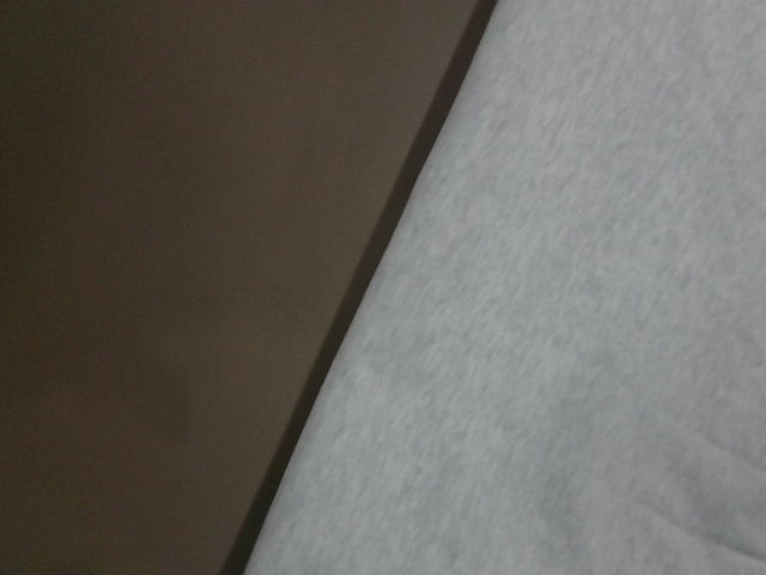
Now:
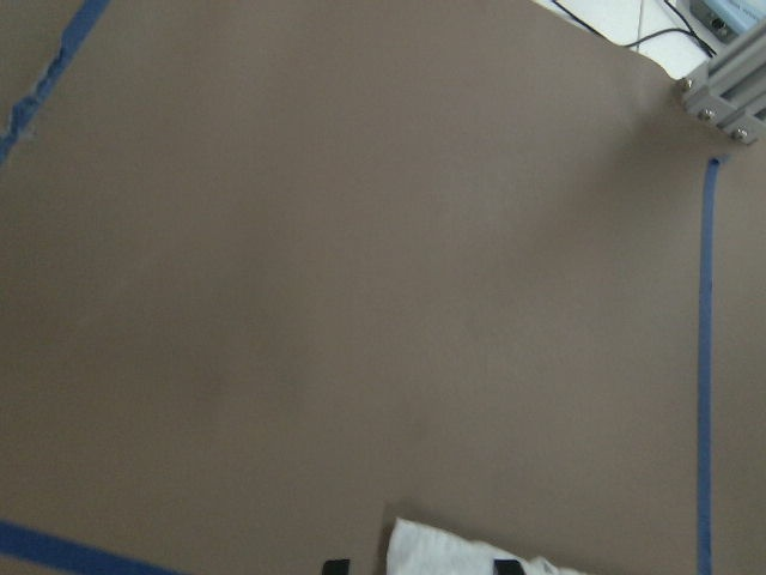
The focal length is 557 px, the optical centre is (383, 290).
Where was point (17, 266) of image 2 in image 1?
out of view
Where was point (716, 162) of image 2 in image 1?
out of view
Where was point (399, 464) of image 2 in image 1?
out of view
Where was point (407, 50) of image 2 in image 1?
out of view
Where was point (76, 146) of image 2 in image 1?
out of view
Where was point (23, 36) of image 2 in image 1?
out of view
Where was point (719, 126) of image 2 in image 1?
out of view
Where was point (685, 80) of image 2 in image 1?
out of view
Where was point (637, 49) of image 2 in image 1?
out of view
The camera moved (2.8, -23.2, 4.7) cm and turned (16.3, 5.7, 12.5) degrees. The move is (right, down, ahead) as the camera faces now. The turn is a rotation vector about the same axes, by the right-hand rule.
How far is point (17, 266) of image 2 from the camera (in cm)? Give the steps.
In image 1: out of view, so can't triangulate
Depth by eye ≈ 23.8 cm
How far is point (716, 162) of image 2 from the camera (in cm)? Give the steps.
In image 1: out of view, so can't triangulate
Depth by eye ≈ 41.5 cm
